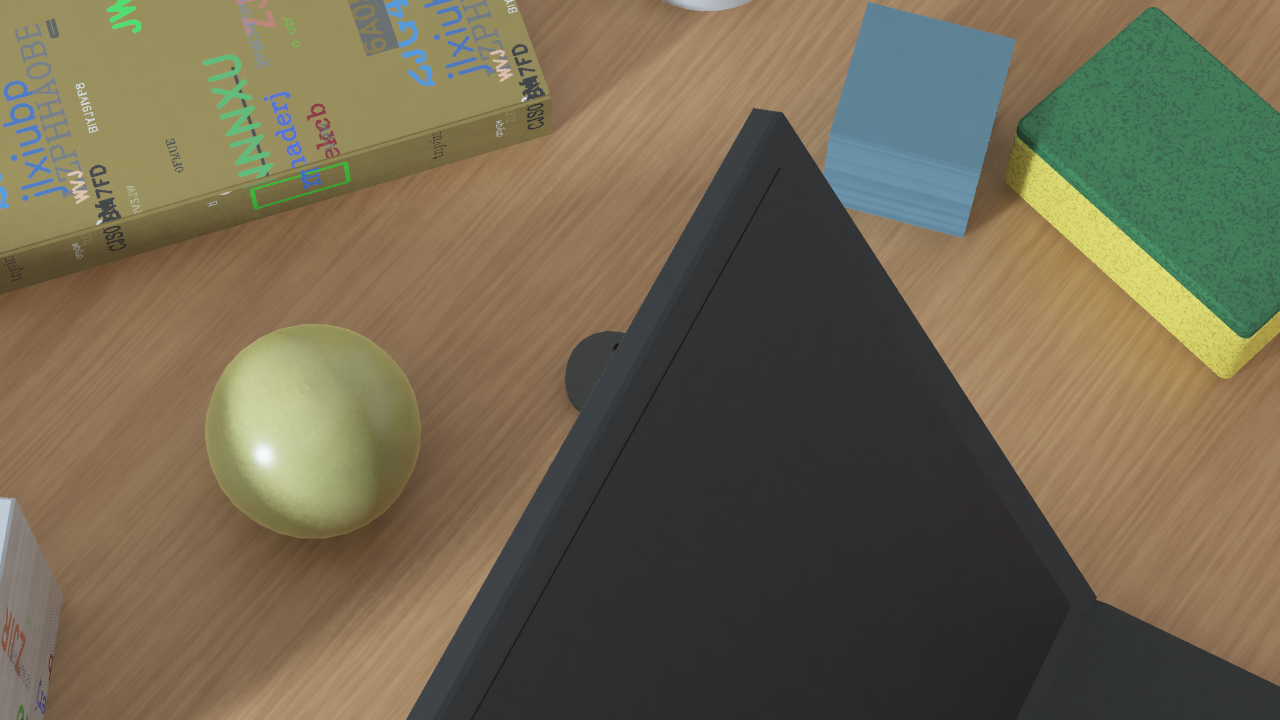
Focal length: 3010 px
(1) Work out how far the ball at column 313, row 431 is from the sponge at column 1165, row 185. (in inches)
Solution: 9.5 inches
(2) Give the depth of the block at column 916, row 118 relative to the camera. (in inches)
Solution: 32.3 inches
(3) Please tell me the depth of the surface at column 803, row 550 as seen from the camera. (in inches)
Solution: 27.0 inches
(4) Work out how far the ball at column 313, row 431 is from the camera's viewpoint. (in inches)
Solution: 30.3 inches
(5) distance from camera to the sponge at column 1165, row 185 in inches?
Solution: 32.4 inches
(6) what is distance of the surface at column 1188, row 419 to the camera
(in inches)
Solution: 32.8 inches
